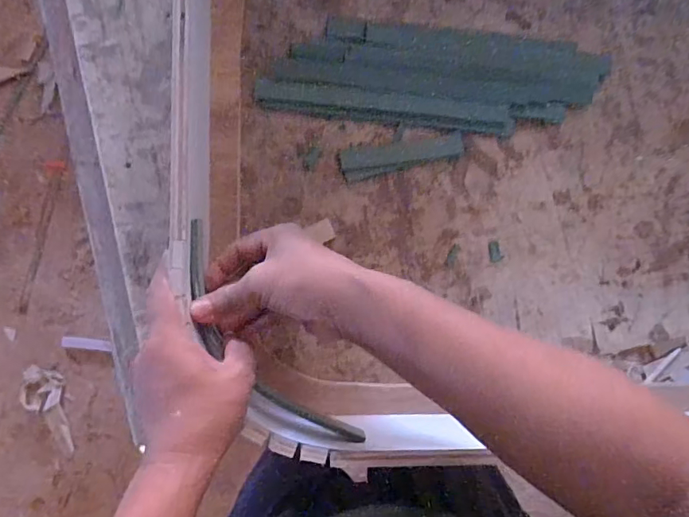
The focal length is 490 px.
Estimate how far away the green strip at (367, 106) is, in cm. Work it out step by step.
Edge pixels: (254, 91), (507, 120)
Real span ≈ 25.3 cm
Span in the image = √((507 − 254)² + (120 − 91)²) = 255 px
Depth = focal length × real span / span in the image = 490 × 25.3 / 255 = 48.6 cm
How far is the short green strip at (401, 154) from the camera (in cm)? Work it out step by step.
Edge pixels: (339, 167), (463, 146)
Real span ≈ 12.6 cm
Span in the image = √((463 − 339)² + (167 − 146)²) = 126 px
Depth = focal length × real span / span in the image = 490 × 12.6 / 126 = 49.0 cm
